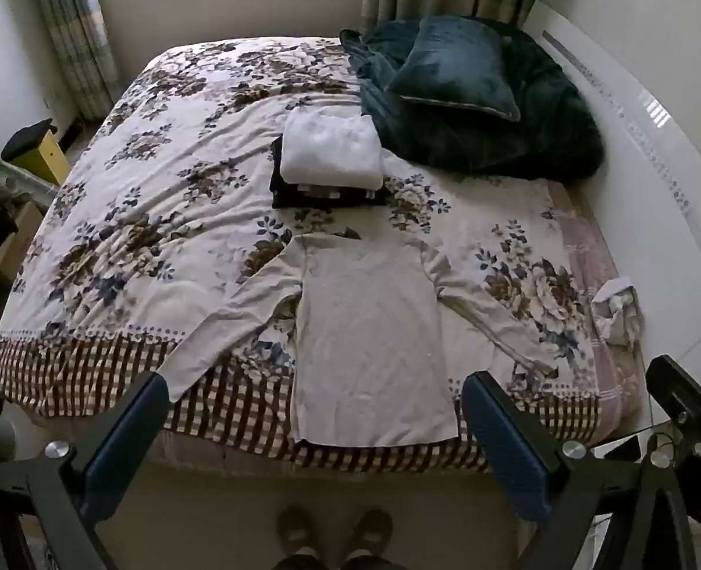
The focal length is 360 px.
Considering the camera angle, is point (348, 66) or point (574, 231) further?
point (348, 66)

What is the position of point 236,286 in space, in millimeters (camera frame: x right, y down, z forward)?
(-242, 5, 733)

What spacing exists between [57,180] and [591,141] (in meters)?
2.261

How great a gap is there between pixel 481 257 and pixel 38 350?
1103 millimetres

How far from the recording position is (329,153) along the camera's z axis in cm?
78.3

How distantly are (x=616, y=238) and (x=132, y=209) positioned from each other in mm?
1415

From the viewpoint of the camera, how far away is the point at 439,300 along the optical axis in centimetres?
76.2

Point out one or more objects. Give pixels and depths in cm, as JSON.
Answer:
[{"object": "pale long-sleeved shirt", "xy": [368, 332], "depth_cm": 70.6}, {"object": "dark green blanket", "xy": [484, 129], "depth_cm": 87.7}, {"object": "bed", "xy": [148, 198], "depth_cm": 81.9}, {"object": "matching pillow", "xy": [456, 70], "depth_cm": 85.1}]

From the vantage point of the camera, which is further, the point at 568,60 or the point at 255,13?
the point at 255,13

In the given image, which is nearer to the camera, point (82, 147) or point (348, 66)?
point (348, 66)

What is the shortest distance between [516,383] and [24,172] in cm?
190.5

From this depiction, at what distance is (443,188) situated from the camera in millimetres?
938

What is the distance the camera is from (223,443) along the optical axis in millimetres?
578

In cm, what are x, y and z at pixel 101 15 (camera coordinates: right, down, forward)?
(-125.6, -140.0, 109.6)

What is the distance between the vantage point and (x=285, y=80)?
3.702ft

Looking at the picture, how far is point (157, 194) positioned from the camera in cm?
82.6

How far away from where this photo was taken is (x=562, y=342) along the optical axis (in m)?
0.741

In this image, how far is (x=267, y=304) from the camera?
0.715 m
